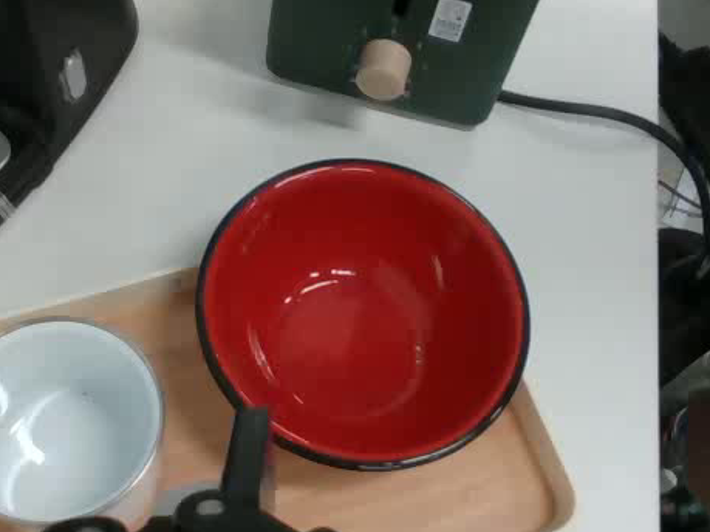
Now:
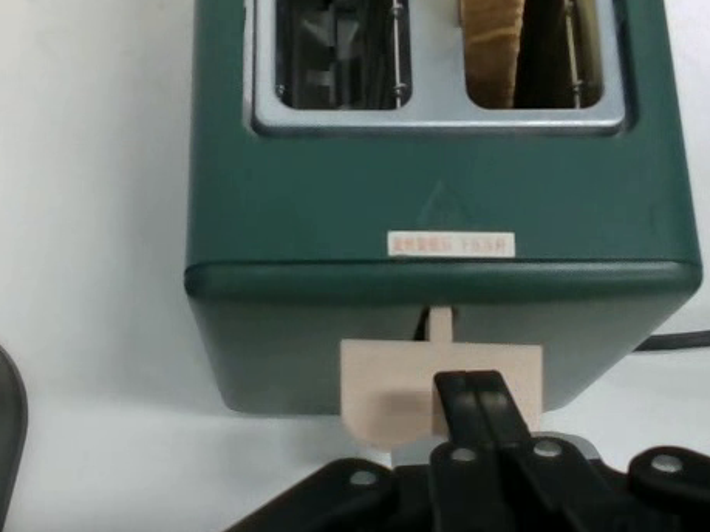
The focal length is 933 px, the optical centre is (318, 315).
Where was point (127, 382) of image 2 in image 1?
[204, 45]
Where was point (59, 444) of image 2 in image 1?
[152, 67]
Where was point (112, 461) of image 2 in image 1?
[183, 85]
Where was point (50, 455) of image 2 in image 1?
[145, 71]
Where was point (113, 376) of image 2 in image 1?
[196, 40]
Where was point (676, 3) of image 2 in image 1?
out of view
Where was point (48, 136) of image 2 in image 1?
out of view
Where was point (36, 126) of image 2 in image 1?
out of view
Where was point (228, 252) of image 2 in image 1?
out of view
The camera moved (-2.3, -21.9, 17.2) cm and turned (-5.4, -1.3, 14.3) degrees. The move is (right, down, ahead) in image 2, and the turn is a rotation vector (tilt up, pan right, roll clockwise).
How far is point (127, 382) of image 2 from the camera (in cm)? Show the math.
Same point in image 1: (204, 45)
Lens distortion: small
Without the rotation = (204, 45) rotated by (5.4, 1.3, -14.3) degrees = (146, -16)
Parallax in y = -16 − 382 = -398 px
Pixels from centre = -16 − 315 = -331 px
Depth = (focal length × move down − pixels from centre × move ahead) / parallax = (933 × (-21.9) − (-331) × 17.2) / (-398) = (-20432.7 − (-5693.2)) / (-398) = -14739.5 / (-398) = 37.0 cm
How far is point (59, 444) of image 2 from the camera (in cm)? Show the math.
Same point in image 1: (152, 67)
Lens distortion: small
Without the rotation = (152, 67) rotated by (5.4, 1.3, -14.3) degrees = (101, 20)
Parallax in y = 20 − 444 = -424 px
Pixels from centre = 20 − 315 = -295 px
Depth = (focal length × move down − pixels from centre × move ahead) / parallax = (933 × (-21.9) − (-295) × 17.2) / (-424) = (-20432.7 − (-5074)) / (-424) = -15358.7 / (-424) = 36.2 cm
